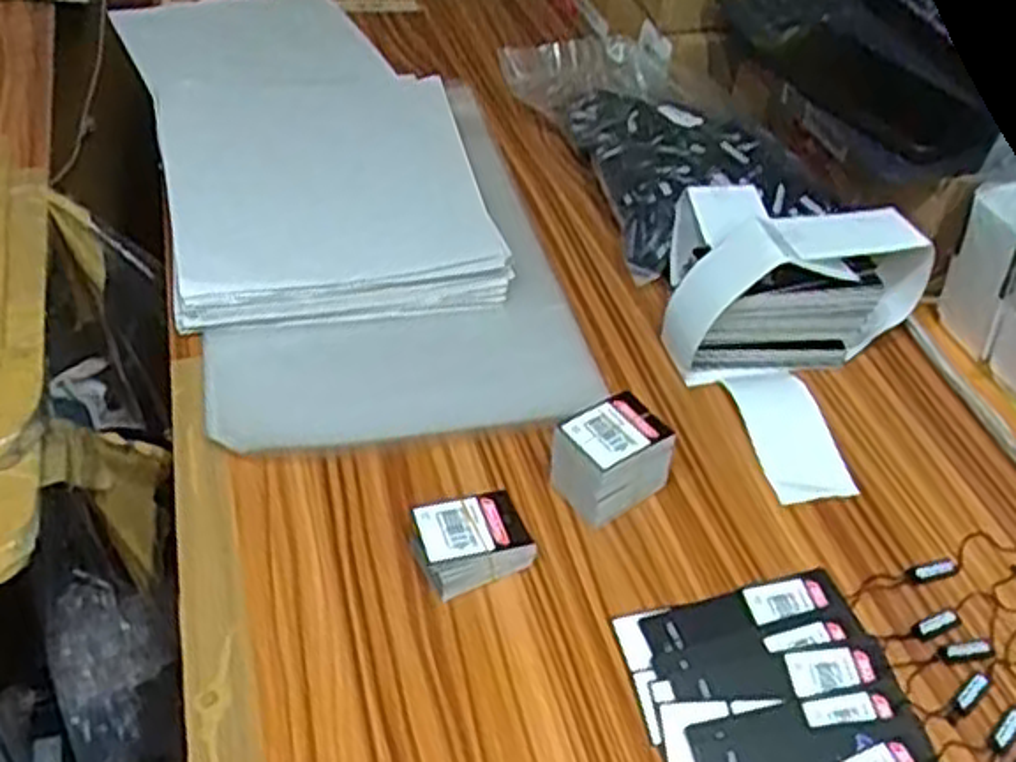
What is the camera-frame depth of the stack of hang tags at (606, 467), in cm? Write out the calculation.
Edge pixels: (557, 491), (665, 423)
Actual span across the view ≈ 6.8 cm
Apparent span = sqrt((665 - 557)^2 + (491 - 423)^2) = 128 px
Focal length ≈ 1010 px
Distance from the camera = focal length * actual span / apparent span = 1010 * 6.8 / 128 = 53.7 cm
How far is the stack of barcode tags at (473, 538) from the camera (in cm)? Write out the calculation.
Edge pixels: (417, 561), (521, 518)
Actual span across the view ≈ 5.7 cm
Apparent span = sqrt((521 - 417)^2 + (561 - 518)^2) = 113 px
Distance from the camera = focal length * actual span / apparent span = 1010 * 5.7 / 113 = 50.9 cm
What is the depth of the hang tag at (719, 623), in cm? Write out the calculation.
Edge pixels: (615, 641), (842, 597)
Actual span across the view ≈ 11.4 cm
Apparent span = sqrt((842 - 615)^2 + (641 - 597)^2) = 231 px
Distance from the camera = focal length * actual span / apparent span = 1010 * 11.4 / 231 = 49.8 cm
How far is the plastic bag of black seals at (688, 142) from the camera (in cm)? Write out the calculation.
Edge pixels: (506, 47), (658, 278)
Actual span across the view ≈ 21.2 cm
Apparent span = sqrt((658 - 506)^2 + (278 - 47)^2) = 277 px
Distance from the camera = focal length * actual span / apparent span = 1010 * 21.2 / 277 = 77.3 cm
